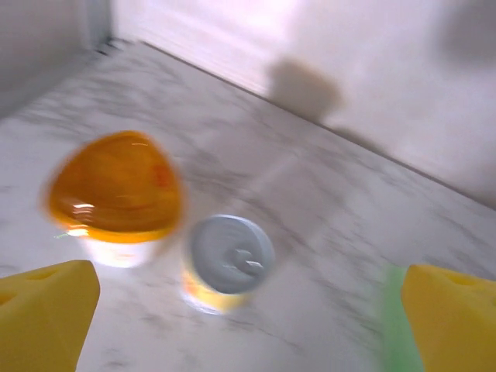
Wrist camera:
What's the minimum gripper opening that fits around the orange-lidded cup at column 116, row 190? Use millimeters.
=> 90
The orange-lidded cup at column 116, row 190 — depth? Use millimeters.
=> 225
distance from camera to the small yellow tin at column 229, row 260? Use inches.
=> 10.2
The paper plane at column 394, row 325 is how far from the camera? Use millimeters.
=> 329
